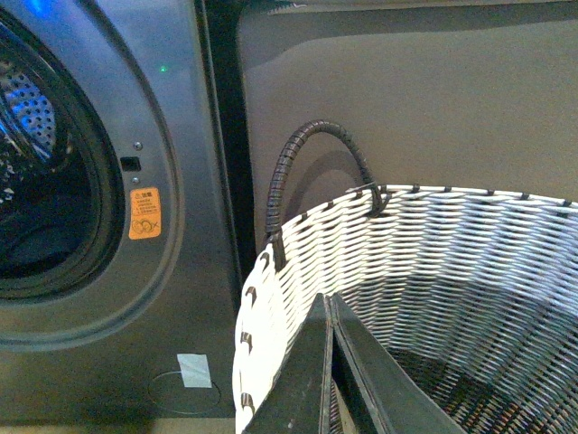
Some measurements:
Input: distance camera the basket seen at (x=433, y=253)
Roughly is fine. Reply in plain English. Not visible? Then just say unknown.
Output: 42 cm.
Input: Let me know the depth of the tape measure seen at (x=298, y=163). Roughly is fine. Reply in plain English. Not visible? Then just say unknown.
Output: unknown
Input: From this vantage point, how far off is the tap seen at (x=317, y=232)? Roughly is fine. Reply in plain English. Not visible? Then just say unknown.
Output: unknown
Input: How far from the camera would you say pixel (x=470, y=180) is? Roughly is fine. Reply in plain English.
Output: About 38 cm from the camera.
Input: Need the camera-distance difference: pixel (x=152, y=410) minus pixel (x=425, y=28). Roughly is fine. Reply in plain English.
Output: About 26 cm further away.
